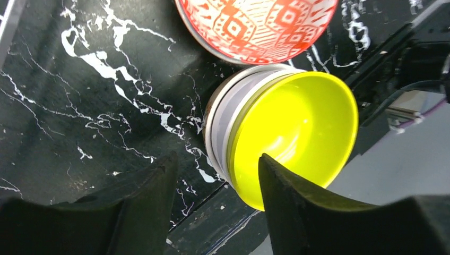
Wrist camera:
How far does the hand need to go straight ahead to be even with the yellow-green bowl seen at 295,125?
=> Close to 2 in.
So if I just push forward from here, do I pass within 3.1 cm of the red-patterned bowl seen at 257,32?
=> No
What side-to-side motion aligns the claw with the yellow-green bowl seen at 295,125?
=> I'd say 3 in right.
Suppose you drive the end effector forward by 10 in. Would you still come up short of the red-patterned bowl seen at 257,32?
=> No
